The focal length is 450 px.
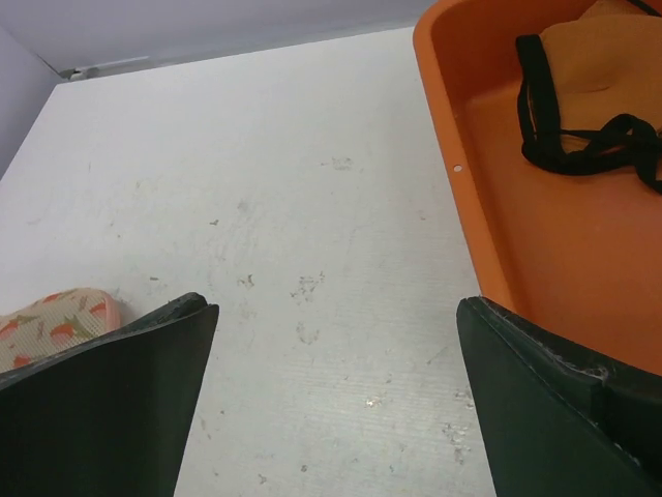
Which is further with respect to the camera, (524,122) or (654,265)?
(524,122)

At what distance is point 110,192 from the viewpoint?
0.613m

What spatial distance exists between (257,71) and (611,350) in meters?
0.537

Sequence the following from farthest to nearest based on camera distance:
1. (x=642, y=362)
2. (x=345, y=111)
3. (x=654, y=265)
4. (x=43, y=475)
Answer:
(x=345, y=111) > (x=654, y=265) > (x=642, y=362) > (x=43, y=475)

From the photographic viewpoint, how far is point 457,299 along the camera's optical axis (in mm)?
378

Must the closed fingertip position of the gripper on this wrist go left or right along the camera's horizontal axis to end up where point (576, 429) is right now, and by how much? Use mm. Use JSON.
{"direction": "right", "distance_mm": 41}

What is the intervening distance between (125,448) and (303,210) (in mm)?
398

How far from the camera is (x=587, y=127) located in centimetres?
35.8

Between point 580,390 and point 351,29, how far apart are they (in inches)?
24.47

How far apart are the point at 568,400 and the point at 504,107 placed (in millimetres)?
422

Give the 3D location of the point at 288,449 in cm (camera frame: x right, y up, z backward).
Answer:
(-3.5, -16.6, -37.1)

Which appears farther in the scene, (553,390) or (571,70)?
(571,70)

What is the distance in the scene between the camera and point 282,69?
1.979 ft

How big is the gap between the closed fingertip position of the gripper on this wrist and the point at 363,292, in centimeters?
26.6

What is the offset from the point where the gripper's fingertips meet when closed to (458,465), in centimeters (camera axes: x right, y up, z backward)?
(9.2, -14.0, -17.3)

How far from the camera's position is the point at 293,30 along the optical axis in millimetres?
641

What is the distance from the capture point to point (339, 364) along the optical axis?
389 mm

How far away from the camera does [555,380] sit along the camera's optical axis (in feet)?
0.268

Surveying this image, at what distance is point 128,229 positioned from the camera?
564 mm

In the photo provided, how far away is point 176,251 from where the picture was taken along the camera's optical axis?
1.704 ft

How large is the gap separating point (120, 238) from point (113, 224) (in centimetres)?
3.0

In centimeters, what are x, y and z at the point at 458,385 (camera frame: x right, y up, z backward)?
(10.0, -10.7, -34.7)

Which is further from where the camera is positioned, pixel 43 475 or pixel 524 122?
pixel 524 122

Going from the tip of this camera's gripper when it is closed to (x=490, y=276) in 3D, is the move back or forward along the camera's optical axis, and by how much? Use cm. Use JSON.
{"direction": "forward", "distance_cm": 11.8}

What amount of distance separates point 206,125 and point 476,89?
0.351 m

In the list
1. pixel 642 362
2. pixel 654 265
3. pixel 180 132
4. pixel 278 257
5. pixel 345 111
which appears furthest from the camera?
pixel 180 132

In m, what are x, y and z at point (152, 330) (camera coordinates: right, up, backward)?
(-0.041, -0.019, -0.105)
